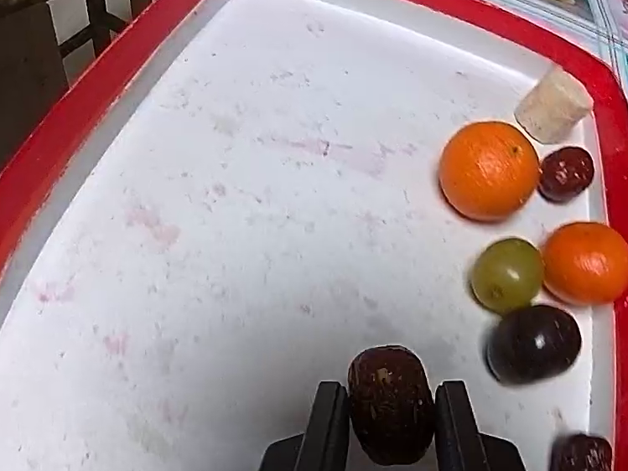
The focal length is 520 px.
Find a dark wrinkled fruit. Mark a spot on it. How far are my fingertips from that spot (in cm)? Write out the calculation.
Where the fingertips would meet: pixel (388, 398), depth: about 13.1 cm
Dark wrinkled fruit: pixel (389, 385), depth: about 11.9 cm
Forward = object depth - fingertip depth = 11.9 - 13.1 = -1.2 cm
Right of the fingertips: about 0.0 cm
Down from the fingertips: about -0.6 cm
Distance = sqrt(forward^2 + right^2 + down^2) = sqrt((-1.2)^2 + 0.0^2 + (-0.6)^2) = 1.3 cm
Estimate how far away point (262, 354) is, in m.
0.15
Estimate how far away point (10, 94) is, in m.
0.52
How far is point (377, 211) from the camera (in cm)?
18.2
